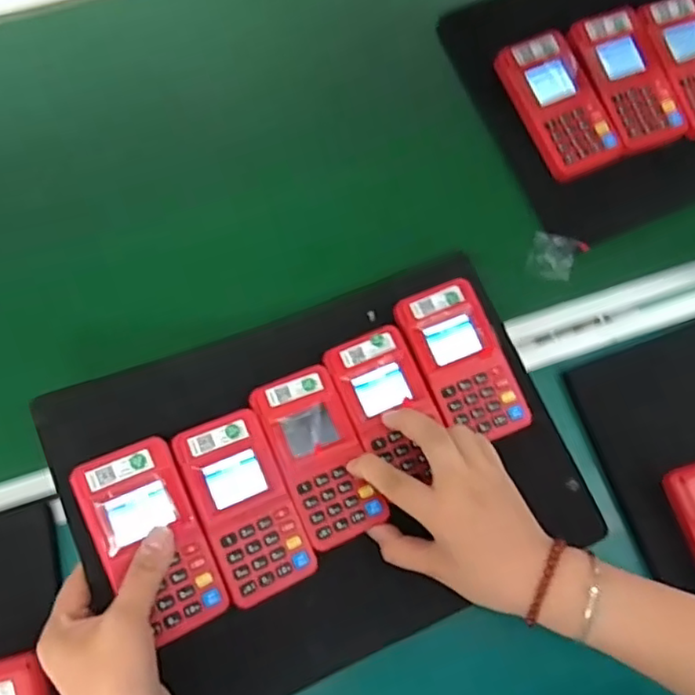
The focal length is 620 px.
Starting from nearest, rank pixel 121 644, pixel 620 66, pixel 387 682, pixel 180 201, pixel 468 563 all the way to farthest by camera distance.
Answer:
pixel 121 644 → pixel 468 563 → pixel 387 682 → pixel 620 66 → pixel 180 201

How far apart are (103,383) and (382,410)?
0.20 metres

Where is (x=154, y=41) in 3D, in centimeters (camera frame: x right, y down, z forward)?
(-17.3, -27.2, 56.3)

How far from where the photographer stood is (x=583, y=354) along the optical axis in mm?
516

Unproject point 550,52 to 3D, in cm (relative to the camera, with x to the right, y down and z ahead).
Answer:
(17.1, -24.8, 53.6)

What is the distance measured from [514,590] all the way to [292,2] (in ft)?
1.80

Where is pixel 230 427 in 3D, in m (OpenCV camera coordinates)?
(-0.082, 0.057, 0.428)

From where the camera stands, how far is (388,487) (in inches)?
16.20

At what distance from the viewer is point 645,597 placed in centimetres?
35.2

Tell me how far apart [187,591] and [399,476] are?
155mm

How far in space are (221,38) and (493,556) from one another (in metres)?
0.51

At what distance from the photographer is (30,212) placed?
22.04 inches

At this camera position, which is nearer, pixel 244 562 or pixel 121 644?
pixel 121 644

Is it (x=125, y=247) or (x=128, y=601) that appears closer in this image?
(x=128, y=601)

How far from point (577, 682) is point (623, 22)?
1.739 ft

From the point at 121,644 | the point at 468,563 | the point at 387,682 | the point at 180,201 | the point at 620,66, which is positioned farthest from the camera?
the point at 180,201

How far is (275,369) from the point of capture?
1.632 feet

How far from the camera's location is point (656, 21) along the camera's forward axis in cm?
55.2

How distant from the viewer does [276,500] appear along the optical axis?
0.42m

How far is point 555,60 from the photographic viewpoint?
1.755ft

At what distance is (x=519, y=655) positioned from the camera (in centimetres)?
43.7

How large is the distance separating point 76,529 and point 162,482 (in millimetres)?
58

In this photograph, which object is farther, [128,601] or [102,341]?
[102,341]
